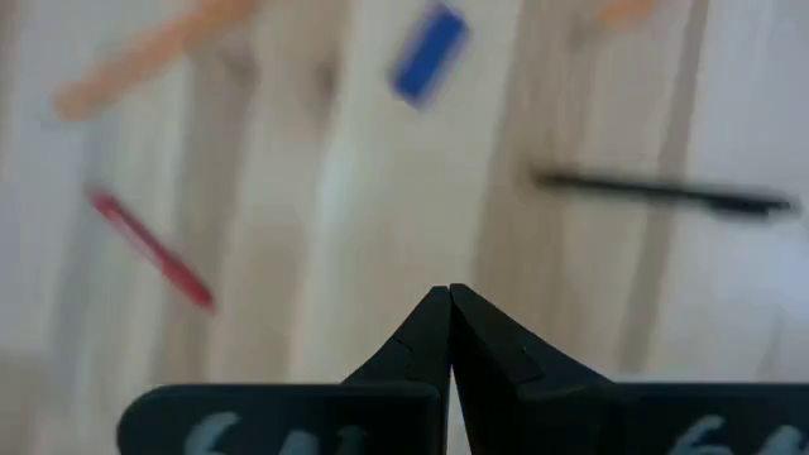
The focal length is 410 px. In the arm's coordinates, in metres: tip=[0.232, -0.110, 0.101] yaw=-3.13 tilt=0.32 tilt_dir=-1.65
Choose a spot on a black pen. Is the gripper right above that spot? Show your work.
Black pen: at (664, 194)
Going straight down, the gripper lands at: (423, 261)
Offset right in the image ≈ 0.123 m
Offset up in the image ≈ 0.035 m
Image right, in the arm's axes = (cos(yaw), sin(yaw)) = (cos(-3.13), sin(-3.13)) = (-1.000, -0.012)
Image up, in the arm's axes = (-sin(yaw), cos(yaw)) = (0.012, -1.000)
Move = offset right × image right + offset up × image up = 0.123 × (-1.000, -0.012) + 0.035 × (0.012, -1.000) = (-0.123, -0.036) m
Goal = tip + move = (0.232, -0.110) + (-0.123, -0.036) = (0.109, -0.146) m
Distance to move = √((-0.123)² + (-0.036)²) = 0.128 m
Lined up (within 0.02 m)? 0.128 ≥ 0.02, so no
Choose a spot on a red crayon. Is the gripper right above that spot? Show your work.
Red crayon: at (153, 248)
Going straight down, the gripper lands at: (423, 261)
Offset right in the image ≈ -0.141 m
Offset up in the image ≈ 0.007 m
Image right, in the arm's axes = (cos(yaw), sin(yaw)) = (cos(-3.13), sin(-3.13)) = (-1.000, -0.012)
Image up, in the arm's axes = (-sin(yaw), cos(yaw)) = (0.012, -1.000)
Move = offset right × image right + offset up × image up = -0.141 × (-1.000, -0.012) + 0.007 × (0.012, -1.000) = (0.141, -0.005) m
Goal = tip + move = (0.232, -0.110) + (0.141, -0.005) = (0.373, -0.115) m
Distance to move = √(0.141² + (-0.005)²) = 0.141 m
Lined up (within 0.02 m)? 0.141 ≥ 0.02, so no
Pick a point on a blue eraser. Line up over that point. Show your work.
Blue eraser: at (430, 54)
Going straight down, the gripper lands at: (423, 261)
Offset right in the image ≈ 0.004 m
Offset up in the image ≈ 0.105 m
Image right, in the arm's axes = (cos(yaw), sin(yaw)) = (cos(-3.13), sin(-3.13)) = (-1.000, -0.012)
Image up, in the arm's axes = (-sin(yaw), cos(yaw)) = (0.012, -1.000)
Move = offset right × image right + offset up × image up = 0.004 × (-1.000, -0.012) + 0.105 × (0.012, -1.000) = (-0.003, -0.105) m
Goal = tip + move = (0.232, -0.110) + (-0.003, -0.105) = (0.229, -0.215) m
Distance to move = √((-0.003)² + (-0.105)²) = 0.105 m
Lined up before moving (within 0.02 m)? 0.105 ≥ 0.02, so no
